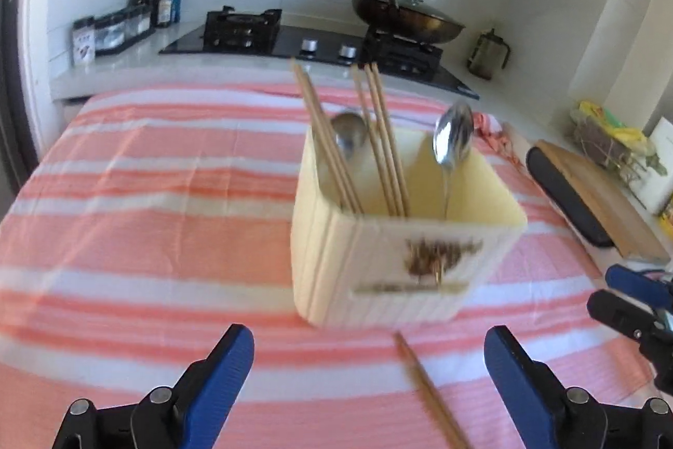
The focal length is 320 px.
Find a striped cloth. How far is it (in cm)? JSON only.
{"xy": [146, 236], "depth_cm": 26.3}
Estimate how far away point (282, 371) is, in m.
0.223
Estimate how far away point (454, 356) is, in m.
0.270
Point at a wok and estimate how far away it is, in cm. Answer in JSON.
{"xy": [414, 20], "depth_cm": 62.4}
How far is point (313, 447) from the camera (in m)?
0.188
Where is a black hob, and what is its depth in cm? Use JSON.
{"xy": [408, 60], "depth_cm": 75.0}
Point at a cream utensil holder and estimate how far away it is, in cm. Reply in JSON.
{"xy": [374, 269], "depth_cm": 20.9}
